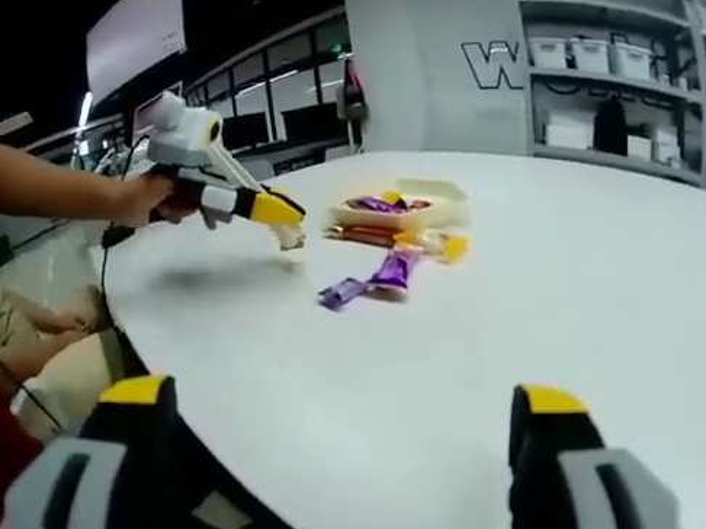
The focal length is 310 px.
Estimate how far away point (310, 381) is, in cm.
17.9
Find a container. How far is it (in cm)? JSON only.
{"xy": [549, 50], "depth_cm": 136.6}
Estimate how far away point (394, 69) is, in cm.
244.0
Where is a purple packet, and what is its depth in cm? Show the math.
Location: (333, 297)
Edge pixels: (321, 304), (363, 282)
Size in pixels = sqrt((363 - 321)**2 + (304 - 282)**2) = 47 px
Real size ~ 4.2 cm
Depth = focal length * real size / size in pixels = 310 * 4.2 / 47 = 27.7 cm
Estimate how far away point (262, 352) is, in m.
0.21
